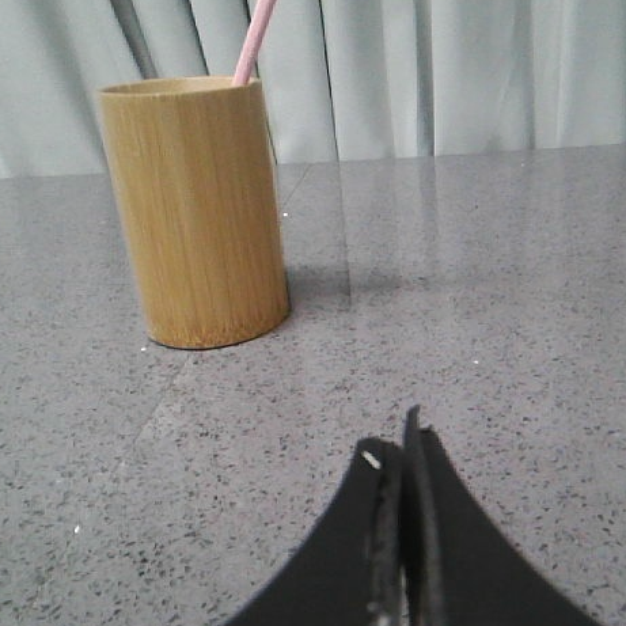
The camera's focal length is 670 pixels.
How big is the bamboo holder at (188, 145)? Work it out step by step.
Actual size ≈ 14.9 cm
Edges: (178, 78), (216, 345)
Size in pixels = √((216 − 178)² + (345 − 78)²) = 270 px
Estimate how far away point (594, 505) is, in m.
0.231
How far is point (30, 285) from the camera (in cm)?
46.3
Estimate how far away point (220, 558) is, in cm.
22.1
